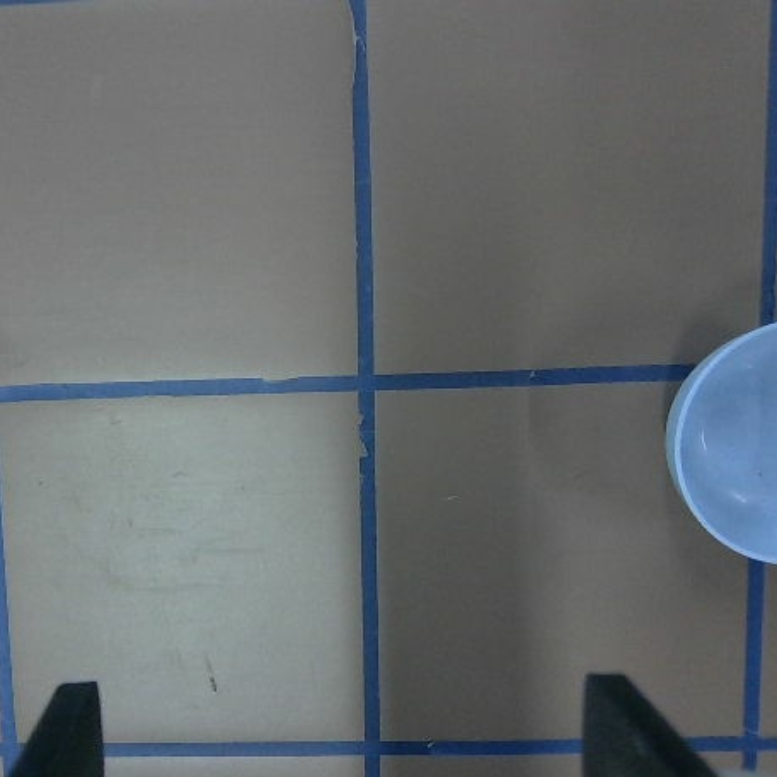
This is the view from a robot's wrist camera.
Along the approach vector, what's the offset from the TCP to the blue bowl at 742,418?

317 millimeters

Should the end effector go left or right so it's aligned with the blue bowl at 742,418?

Right

